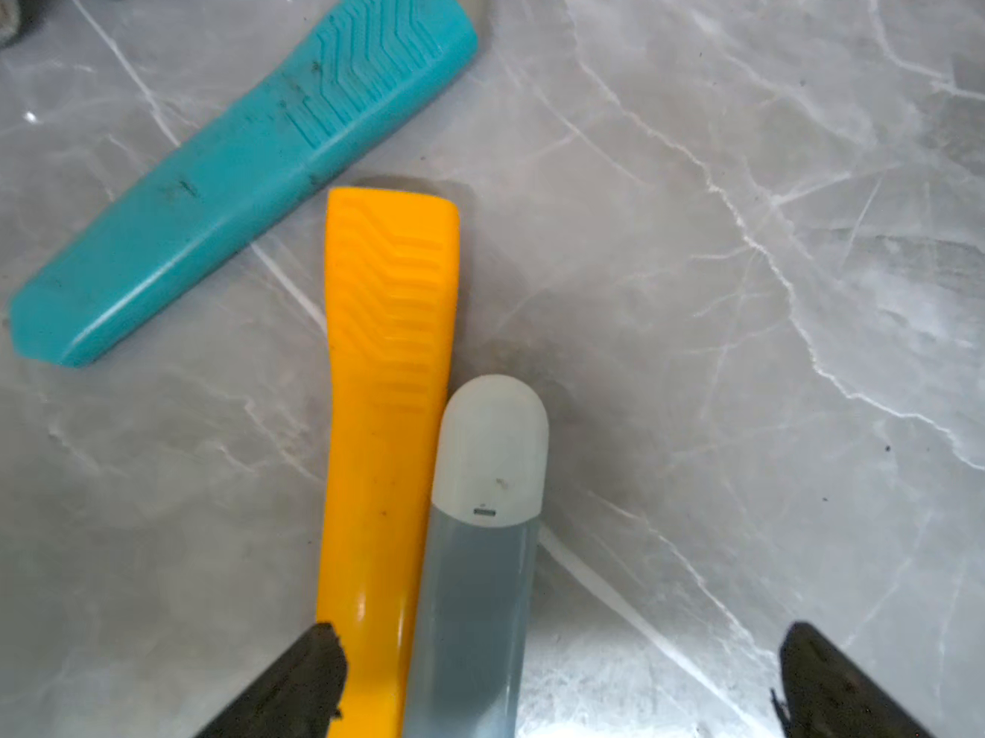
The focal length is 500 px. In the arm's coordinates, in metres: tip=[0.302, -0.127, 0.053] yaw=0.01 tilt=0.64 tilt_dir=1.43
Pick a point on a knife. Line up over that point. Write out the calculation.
Knife: pixel (467, 628)
Going straight down, the gripper lands at: (542, 595)
Error right in the image ≈ -0.019 m
Error up in the image ≈ -0.003 m
Image right, in the arm's axes = (cos(yaw), sin(yaw)) = (cos(0.01), sin(0.01)) = (1.000, 0.010)
Image up, in the arm's axes = (-sin(yaw), cos(yaw)) = (-0.010, 1.000)
Move = error right × image right + error up × image up = -0.019 × (1.000, 0.010) + (-0.003) × (-0.010, 1.000) = (-0.019, -0.003) m
Goal = tip + move = (0.302, -0.127) + (-0.019, -0.003) = (0.283, -0.130) m
Distance to move = √((-0.019)² + (-0.003)²) = 0.019 m
Lined up already (within 0.02 m)? 0.019 < 0.02, so yes
